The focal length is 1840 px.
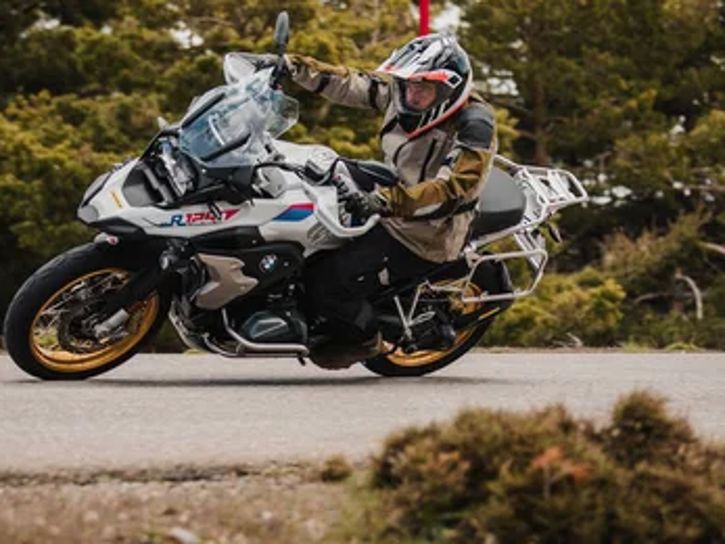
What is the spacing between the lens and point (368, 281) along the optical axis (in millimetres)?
10752

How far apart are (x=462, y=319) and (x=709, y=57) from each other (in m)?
40.5

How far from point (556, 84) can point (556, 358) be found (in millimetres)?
33158

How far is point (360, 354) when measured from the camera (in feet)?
35.7

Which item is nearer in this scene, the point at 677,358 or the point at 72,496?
the point at 72,496

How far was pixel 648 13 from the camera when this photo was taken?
47.9m

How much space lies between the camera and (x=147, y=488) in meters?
6.88

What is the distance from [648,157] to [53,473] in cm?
3765

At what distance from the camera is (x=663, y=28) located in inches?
1908

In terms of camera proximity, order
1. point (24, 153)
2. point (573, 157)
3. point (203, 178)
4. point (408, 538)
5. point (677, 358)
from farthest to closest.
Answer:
point (573, 157), point (24, 153), point (677, 358), point (203, 178), point (408, 538)

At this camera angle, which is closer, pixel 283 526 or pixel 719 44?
pixel 283 526

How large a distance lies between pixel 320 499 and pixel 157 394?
3.09 meters

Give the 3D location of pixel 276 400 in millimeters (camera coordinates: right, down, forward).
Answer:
(-448, 673, 9688)

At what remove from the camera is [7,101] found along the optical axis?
45383 millimetres

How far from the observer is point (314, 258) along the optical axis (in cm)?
1073

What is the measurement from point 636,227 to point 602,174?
8.15ft

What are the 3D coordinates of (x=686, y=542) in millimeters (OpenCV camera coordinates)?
(1076, 900, 6108)

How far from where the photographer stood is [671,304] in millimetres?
43682

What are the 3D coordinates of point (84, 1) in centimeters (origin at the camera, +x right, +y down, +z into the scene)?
(-698, -680, 4649)

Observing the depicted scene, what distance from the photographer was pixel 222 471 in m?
7.26

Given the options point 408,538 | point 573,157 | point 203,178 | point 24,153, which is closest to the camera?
point 408,538

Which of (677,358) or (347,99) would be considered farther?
(677,358)

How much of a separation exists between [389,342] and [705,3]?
1531 inches
